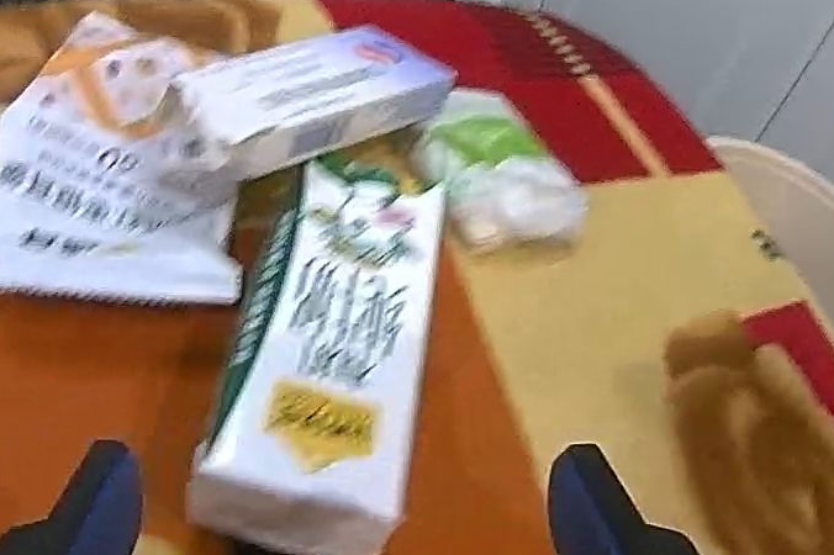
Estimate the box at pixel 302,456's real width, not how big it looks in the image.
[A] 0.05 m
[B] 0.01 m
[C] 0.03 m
A
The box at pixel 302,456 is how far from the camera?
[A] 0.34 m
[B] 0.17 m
B
